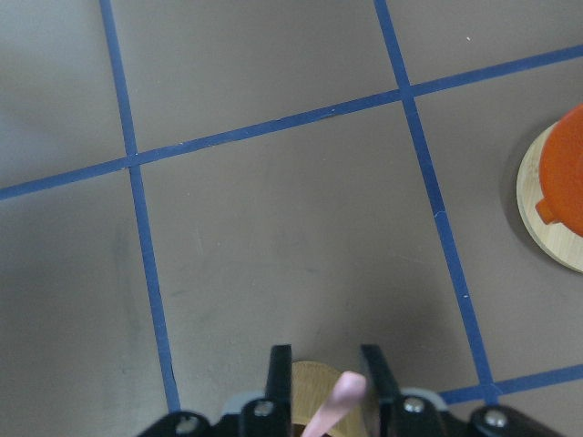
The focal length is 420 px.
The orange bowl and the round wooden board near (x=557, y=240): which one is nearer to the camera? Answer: orange bowl
